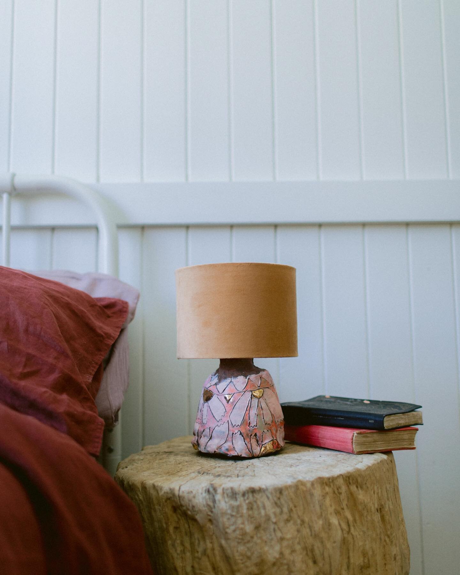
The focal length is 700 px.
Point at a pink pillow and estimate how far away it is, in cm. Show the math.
Pixel: (119, 348)
Opposite edges: (92, 273), (117, 421)
Apparent size = √((117 - 92)² + (421 - 273)²) = 150 px
True size ≈ 27.0 cm
Distance = focal length × true size / apparent size = 700 × 27.0 / 150 = 126.0 cm
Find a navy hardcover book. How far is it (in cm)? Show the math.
Pixel: (351, 413)
Opposite edges: (282, 409), (420, 415)
Apparent size = √((420 - 282)² + (415 - 409)²) = 138 px
True size ≈ 23.8 cm
Distance = focal length × true size / apparent size = 700 × 23.8 / 138 = 120.7 cm
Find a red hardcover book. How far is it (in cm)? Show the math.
Pixel: (352, 438)
Opposite edges: (285, 434), (414, 441)
Apparent size = √((414 - 285)² + (441 - 434)²) = 129 px
True size ≈ 21.5 cm
Distance = focal length × true size / apparent size = 700 × 21.5 / 129 = 116.7 cm
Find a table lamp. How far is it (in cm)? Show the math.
Pixel: (238, 339)
Opposite edges: (234, 264), (240, 456)
Apparent size = √((240 - 234)² + (456 - 264)²) = 192 px
True size ≈ 31.8 cm
Distance = focal length × true size / apparent size = 700 × 31.8 / 192 = 115.9 cm
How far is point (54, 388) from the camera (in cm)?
102.7
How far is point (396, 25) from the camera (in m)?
1.583
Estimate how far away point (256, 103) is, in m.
1.556
